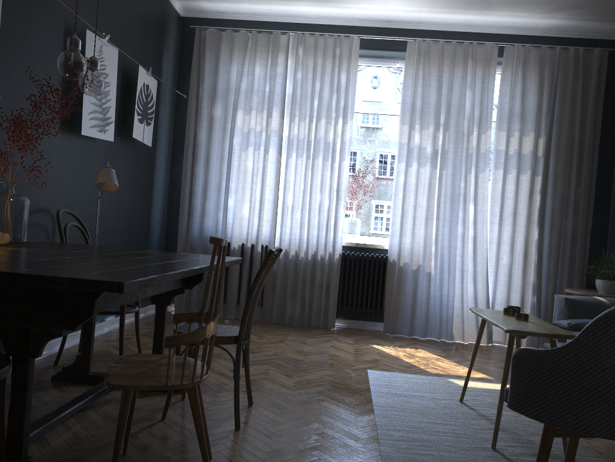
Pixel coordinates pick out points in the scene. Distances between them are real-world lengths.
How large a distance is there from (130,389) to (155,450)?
21.4 inches

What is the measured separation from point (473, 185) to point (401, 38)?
5.02 feet

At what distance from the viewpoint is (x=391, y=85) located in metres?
5.40

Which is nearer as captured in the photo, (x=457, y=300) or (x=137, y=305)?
(x=137, y=305)

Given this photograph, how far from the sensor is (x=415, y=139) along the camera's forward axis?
5.00 metres

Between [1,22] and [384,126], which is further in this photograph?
[384,126]

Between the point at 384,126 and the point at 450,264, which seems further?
the point at 384,126

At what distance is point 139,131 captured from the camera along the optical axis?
14.0 ft

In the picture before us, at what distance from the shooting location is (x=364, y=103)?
539cm

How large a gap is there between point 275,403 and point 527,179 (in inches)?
134

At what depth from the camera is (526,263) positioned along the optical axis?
193 inches

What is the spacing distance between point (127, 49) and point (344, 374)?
297cm

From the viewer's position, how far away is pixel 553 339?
2.43 m

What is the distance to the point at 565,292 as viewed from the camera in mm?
4860

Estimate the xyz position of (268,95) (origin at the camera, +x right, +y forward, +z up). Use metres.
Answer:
(-0.37, 5.08, 1.37)

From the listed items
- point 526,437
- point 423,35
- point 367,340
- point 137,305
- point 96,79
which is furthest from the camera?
point 423,35

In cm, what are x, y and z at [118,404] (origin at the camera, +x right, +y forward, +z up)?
(-91, 255, -79)

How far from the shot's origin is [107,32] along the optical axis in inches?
150

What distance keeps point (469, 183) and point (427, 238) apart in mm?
634

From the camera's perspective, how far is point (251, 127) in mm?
5149

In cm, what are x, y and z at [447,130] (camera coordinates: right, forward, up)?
(130, 494, 101)

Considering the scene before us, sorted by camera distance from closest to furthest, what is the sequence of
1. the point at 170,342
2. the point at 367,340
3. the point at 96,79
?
the point at 170,342 → the point at 96,79 → the point at 367,340

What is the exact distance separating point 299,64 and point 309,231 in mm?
1596
